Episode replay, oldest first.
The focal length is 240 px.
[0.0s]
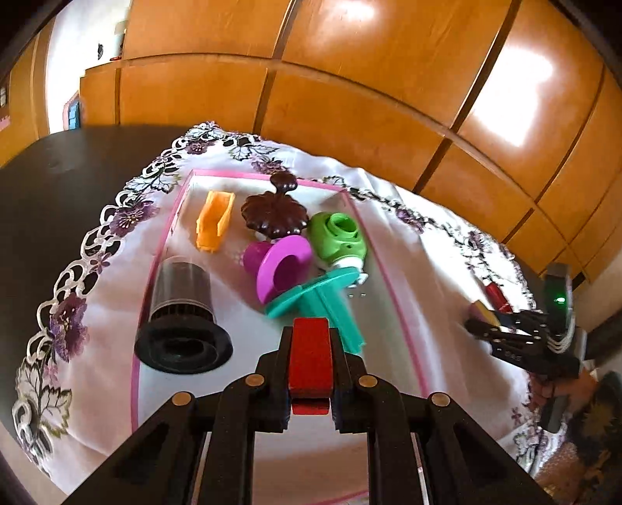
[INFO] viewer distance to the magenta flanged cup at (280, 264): 17.6 cm.
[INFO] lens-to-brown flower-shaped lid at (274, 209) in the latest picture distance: 20.4 cm.
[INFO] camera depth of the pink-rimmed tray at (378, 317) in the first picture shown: 20.3 cm.
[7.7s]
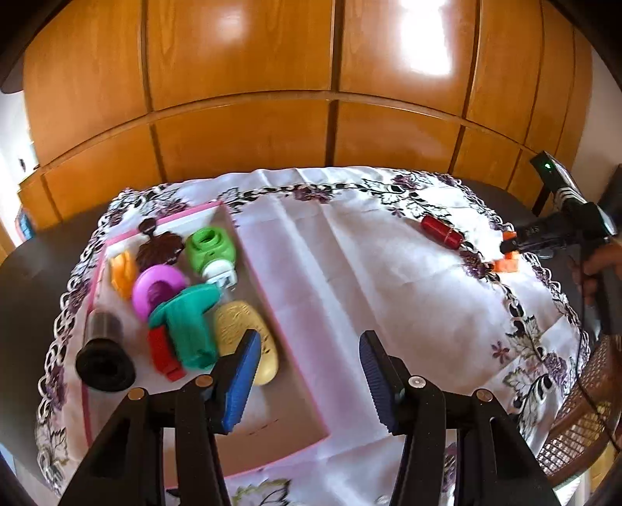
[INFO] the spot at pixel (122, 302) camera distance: 20.9 cm.
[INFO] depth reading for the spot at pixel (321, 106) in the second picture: 41.2 cm.
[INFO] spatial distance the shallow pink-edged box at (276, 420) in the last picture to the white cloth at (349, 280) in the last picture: 16.0 cm.
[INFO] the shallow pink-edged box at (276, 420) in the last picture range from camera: 15.0 cm.
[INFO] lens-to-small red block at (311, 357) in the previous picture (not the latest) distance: 8.7 cm.
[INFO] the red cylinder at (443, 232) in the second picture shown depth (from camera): 31.0 cm.
